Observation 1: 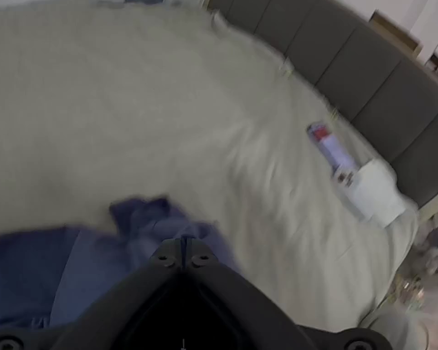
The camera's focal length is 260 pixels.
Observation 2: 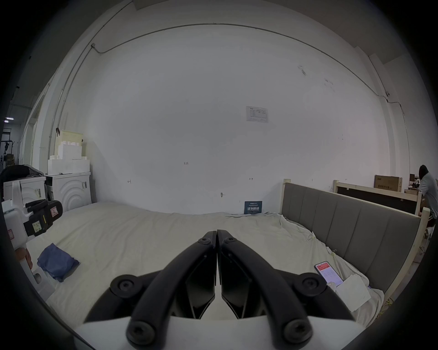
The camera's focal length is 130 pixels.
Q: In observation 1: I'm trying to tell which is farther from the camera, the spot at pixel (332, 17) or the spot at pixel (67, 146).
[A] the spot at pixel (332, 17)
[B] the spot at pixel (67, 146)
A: [A]
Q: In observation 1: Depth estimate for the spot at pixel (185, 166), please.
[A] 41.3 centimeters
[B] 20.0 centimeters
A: [A]
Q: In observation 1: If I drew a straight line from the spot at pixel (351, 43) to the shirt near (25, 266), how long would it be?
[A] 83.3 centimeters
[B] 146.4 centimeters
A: [A]
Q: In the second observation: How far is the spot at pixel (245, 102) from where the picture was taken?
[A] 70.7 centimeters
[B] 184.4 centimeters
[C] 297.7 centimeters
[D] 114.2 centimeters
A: [D]
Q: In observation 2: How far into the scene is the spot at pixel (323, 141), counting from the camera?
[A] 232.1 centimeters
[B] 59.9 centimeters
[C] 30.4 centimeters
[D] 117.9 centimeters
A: [D]
